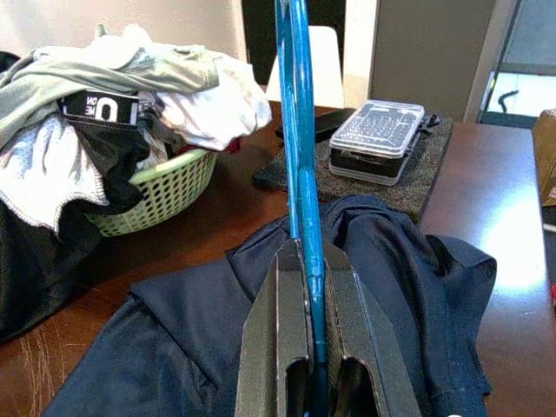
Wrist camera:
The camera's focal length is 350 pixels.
The surface at [531, 201] appears at a camera distance of 406 mm.
The surface at [531, 201] lies at a distance from the surface at [89, 204] of about 466 mm.
The z-distance from the camera to the surface at [124, 56] is 306 mm.
Between the surface at [203, 371] and the surface at [89, 204], the nearer to the camera turns out to be the surface at [203, 371].
The actual distance between the surface at [244, 344] and the surface at [203, 371] is close to 196 mm.
